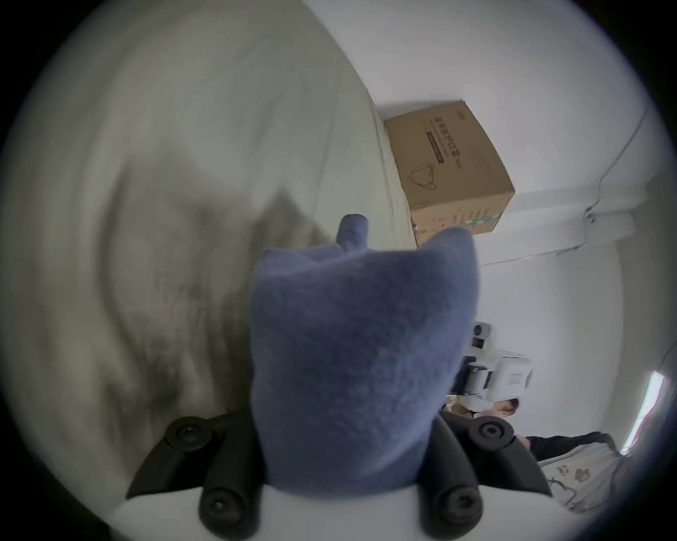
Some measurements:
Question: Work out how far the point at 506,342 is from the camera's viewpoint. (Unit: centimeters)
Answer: 122.9 cm

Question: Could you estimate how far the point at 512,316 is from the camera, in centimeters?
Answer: 124.0 cm

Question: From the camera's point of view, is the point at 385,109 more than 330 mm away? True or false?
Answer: true

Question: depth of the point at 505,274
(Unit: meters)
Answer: 1.320 m

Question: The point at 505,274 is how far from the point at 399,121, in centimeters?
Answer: 145.3 cm

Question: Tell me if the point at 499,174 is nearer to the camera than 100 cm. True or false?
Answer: true

